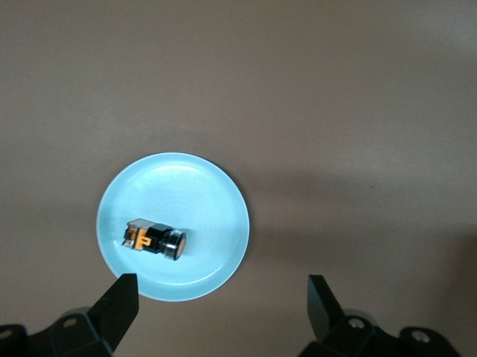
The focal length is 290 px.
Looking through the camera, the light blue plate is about 36.2 centimeters away.
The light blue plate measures 18.6 centimeters across.
